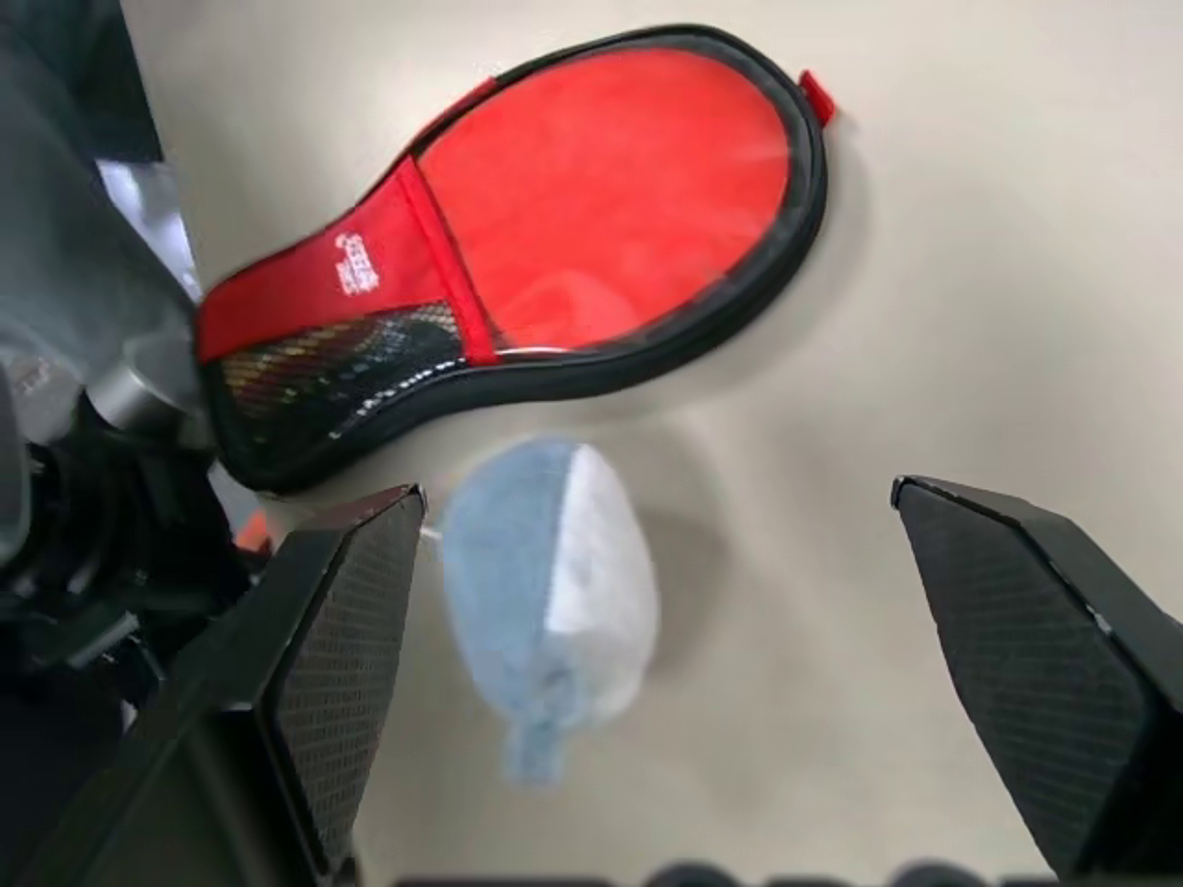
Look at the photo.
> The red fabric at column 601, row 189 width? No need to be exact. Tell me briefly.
Measured across, the red fabric at column 601, row 189 comes to 13 centimeters.
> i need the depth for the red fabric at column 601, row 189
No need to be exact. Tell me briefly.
The red fabric at column 601, row 189 sits 29 centimeters from the camera.
